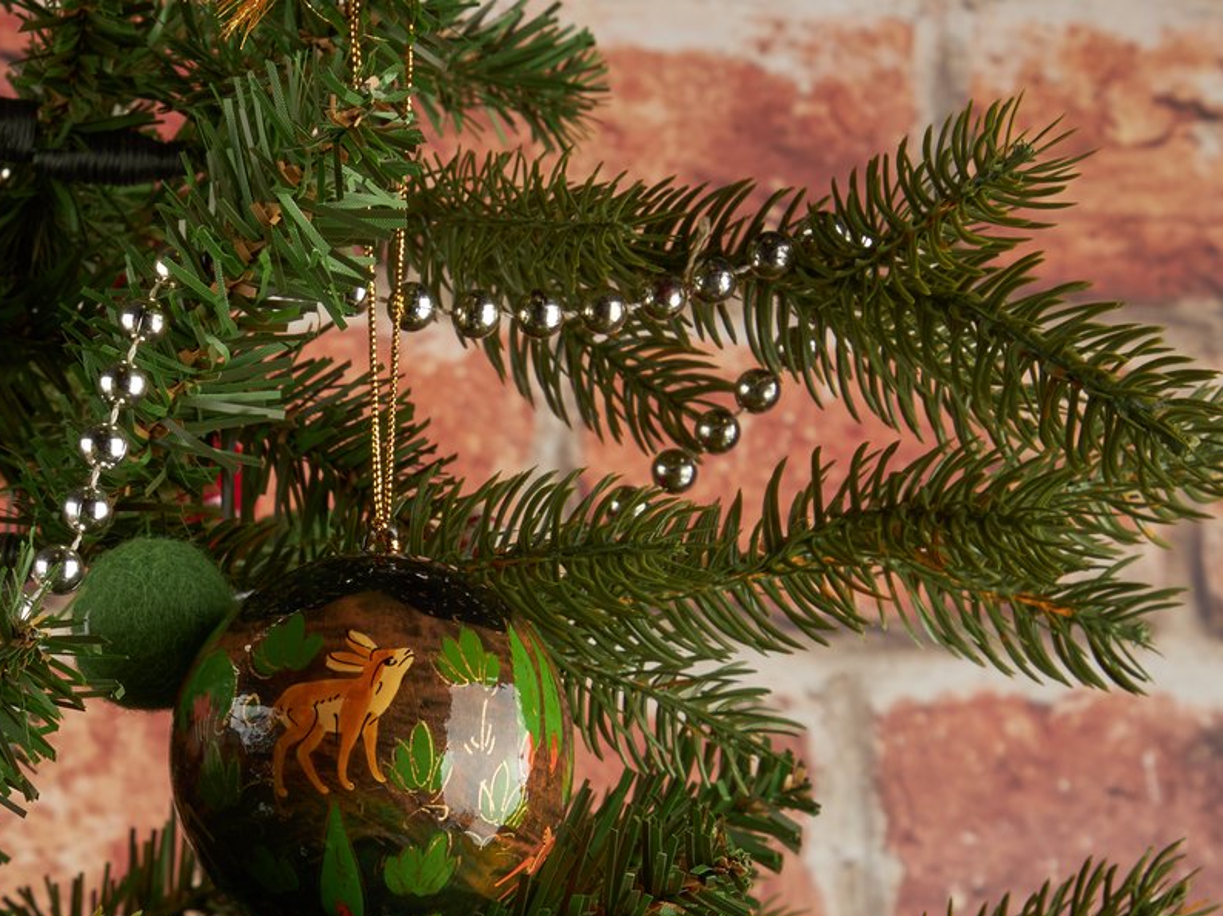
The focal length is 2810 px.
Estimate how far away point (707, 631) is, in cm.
45.4
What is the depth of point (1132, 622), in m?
0.432
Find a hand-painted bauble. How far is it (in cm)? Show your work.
Position in the image: (371, 753)
Edges: (190, 833), (553, 670)
Span in the image = √((553 − 190)² + (833 − 670)²) = 398 px
Physical span ≈ 5.4 cm
Depth = focal length × physical span ÷ span in the image = 2810 × 5.4 ÷ 398 = 38.1 cm
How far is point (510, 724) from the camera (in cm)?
38.1
